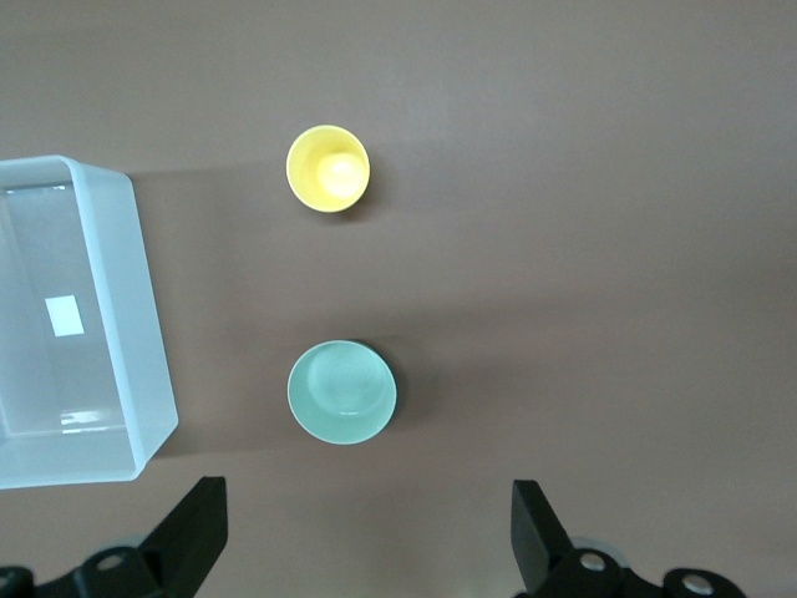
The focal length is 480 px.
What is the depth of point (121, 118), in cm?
51.7
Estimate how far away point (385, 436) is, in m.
0.59
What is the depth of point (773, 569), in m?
0.62
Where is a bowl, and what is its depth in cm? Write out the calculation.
Position in the image: (341, 390)
Endpoints: (288, 392), (396, 392)
Span in the image = 396 - 288 = 108 px
True span ≈ 12.5 cm
Depth = focal length * true span / span in the image = 480 * 12.5 / 108 = 55.6 cm
